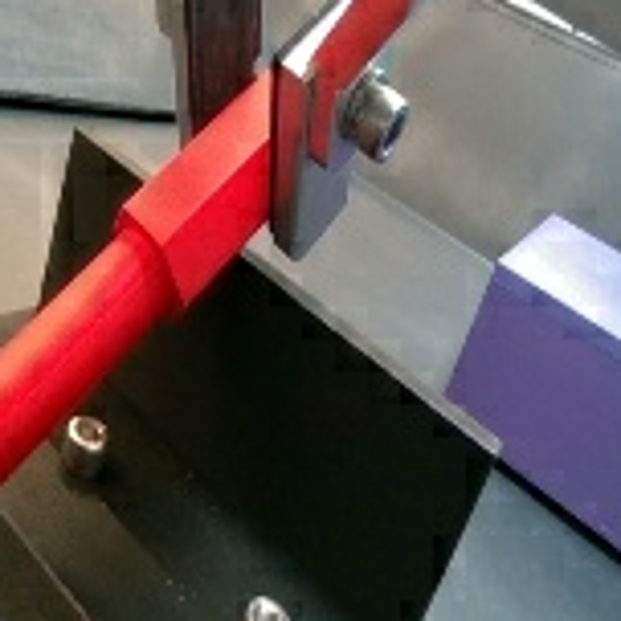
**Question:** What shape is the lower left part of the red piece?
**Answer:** A round cylinder

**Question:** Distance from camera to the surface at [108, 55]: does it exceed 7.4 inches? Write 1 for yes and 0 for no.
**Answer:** 1

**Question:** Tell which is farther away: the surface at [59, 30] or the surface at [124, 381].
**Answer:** The surface at [59, 30]

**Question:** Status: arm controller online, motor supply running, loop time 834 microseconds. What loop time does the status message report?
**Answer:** The reported loop time is 834 microseconds.

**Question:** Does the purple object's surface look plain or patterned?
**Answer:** Plain, with no pattern

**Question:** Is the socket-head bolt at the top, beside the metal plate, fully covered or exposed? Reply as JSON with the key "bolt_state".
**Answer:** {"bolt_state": "exposed"}

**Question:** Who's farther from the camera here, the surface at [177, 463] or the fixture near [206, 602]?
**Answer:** The surface at [177, 463]

